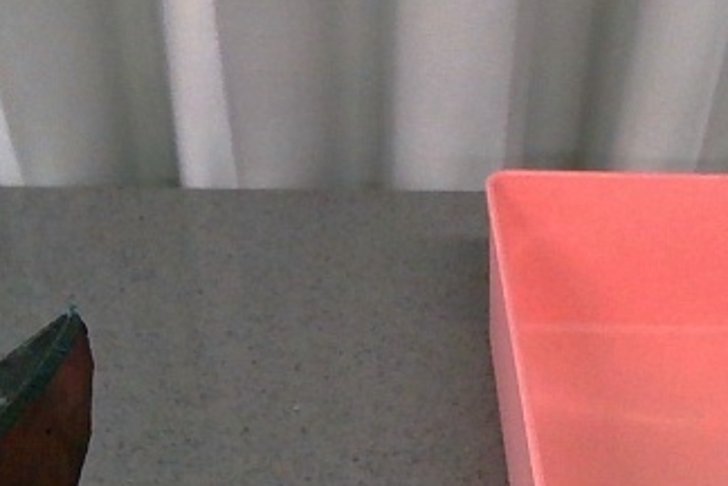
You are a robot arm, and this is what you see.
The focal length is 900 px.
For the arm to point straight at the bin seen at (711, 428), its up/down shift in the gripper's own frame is 295 millimetres down.
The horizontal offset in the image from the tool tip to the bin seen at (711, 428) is 169 millimetres to the right.
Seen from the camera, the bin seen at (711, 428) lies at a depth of 469 millimetres.
